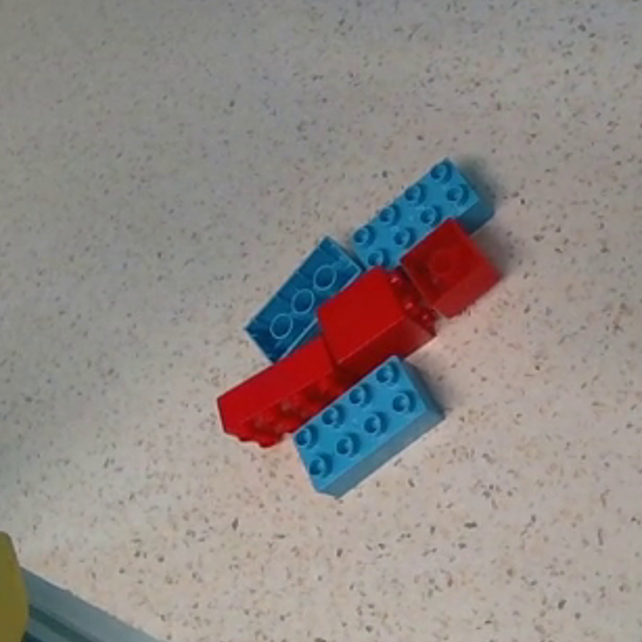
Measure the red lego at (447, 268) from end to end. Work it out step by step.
Physical span ≈ 3.7 cm
Opposite edges: (422, 238), (474, 302)
Span in the image = √((474 − 422)² + (302 − 238)²) = 82 px
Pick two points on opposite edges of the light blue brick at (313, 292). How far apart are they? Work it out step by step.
Physical span ≈ 6.4 cm
Opposite edges: (263, 351), (348, 253)
Span in the image = √((348 − 263)² + (351 − 253)²) = 130 px
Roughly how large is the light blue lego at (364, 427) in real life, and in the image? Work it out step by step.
Physical span ≈ 6.5 cm
Opposite edges: (308, 471), (421, 384)
Span in the image = √((421 − 308)² + (471 − 384)²) = 143 px
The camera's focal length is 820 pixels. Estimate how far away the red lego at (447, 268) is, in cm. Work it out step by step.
Depth = focal length × physical span / span in the image = 820 × 3.7 / 82 = 37.0 cm
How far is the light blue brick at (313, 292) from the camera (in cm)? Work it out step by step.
Depth = focal length × physical span / span in the image = 820 × 6.4 / 130 = 40.4 cm
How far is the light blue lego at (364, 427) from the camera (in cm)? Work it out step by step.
Depth = focal length × physical span / span in the image = 820 × 6.5 / 143 = 37.3 cm
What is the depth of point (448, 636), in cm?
33.1
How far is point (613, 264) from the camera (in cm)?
35.5
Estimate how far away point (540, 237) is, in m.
0.377
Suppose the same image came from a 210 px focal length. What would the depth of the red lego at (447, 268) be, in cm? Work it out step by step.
Depth = focal length × physical span / span in the image = 210 × 3.7 / 82 = 9.5 cm
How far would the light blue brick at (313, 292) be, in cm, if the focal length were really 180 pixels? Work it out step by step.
Depth = focal length × physical span / span in the image = 180 × 6.4 / 130 = 8.9 cm
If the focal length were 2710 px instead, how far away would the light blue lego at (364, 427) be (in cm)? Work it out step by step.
Depth = focal length × physical span / span in the image = 2710 × 6.5 / 143 = 123.2 cm
